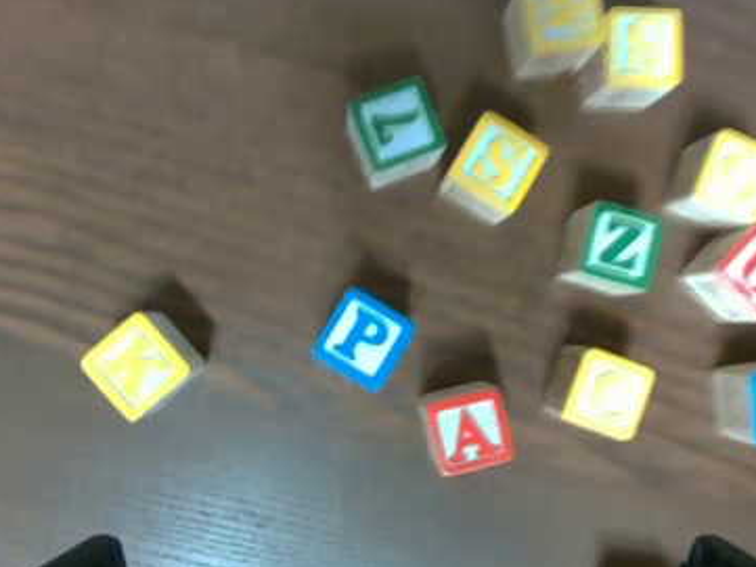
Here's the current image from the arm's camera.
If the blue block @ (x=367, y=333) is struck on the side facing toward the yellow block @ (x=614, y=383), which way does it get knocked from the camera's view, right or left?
left
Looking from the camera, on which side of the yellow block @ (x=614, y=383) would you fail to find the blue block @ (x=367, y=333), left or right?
right
